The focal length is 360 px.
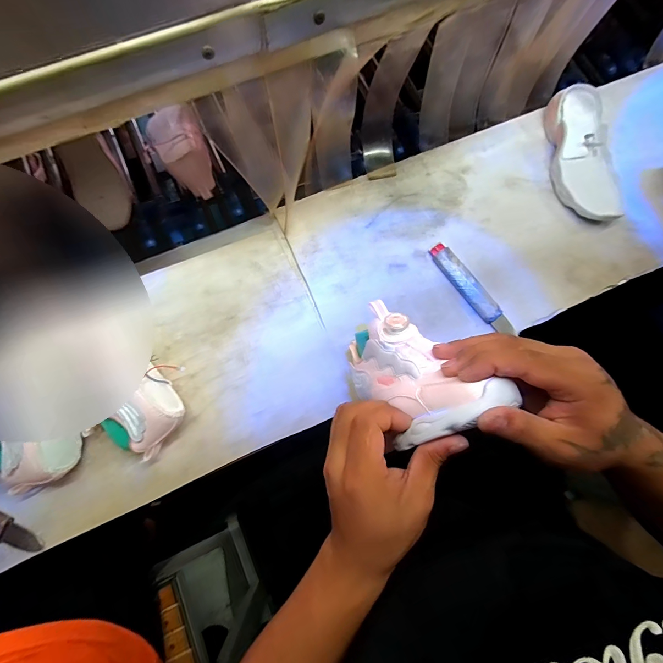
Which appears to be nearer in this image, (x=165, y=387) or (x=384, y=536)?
(x=384, y=536)

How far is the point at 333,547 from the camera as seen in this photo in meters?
0.29

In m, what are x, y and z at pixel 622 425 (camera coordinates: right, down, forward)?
(0.203, 0.066, 0.249)

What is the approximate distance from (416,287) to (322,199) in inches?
6.98

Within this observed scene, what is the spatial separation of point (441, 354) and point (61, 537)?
0.46 m

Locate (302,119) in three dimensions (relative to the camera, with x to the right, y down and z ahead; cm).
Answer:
(-3.1, -22.5, 37.7)

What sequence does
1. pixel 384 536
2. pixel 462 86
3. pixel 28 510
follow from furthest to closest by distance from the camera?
pixel 462 86, pixel 28 510, pixel 384 536

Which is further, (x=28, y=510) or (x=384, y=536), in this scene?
(x=28, y=510)

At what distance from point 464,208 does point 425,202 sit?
5.5 centimetres

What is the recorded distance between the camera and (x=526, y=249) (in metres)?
0.49

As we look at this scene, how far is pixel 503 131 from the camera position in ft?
1.77

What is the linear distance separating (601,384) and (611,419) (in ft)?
0.08

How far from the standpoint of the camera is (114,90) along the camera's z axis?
284mm

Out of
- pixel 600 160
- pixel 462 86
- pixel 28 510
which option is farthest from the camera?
pixel 600 160

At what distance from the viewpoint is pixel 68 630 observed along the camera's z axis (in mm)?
462

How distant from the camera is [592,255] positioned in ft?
1.60

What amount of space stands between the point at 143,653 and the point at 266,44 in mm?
763

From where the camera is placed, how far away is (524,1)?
1.246 ft

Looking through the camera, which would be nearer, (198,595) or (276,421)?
(276,421)

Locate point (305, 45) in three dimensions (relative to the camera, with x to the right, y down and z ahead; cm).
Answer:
(-2.3, -25.3, 31.5)

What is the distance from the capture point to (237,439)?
0.42 metres

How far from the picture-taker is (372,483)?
25.6cm

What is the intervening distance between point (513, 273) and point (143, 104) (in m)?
0.46
